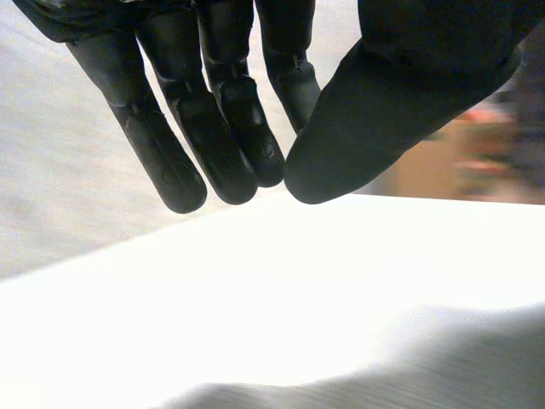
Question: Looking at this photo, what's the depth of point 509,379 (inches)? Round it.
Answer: 8 inches

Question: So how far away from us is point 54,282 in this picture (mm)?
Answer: 441 millimetres

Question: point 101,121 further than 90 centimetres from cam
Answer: No

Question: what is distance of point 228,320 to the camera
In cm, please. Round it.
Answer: 30 centimetres

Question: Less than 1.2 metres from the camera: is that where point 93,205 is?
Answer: Yes

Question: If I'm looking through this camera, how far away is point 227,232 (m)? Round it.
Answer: 0.57 metres

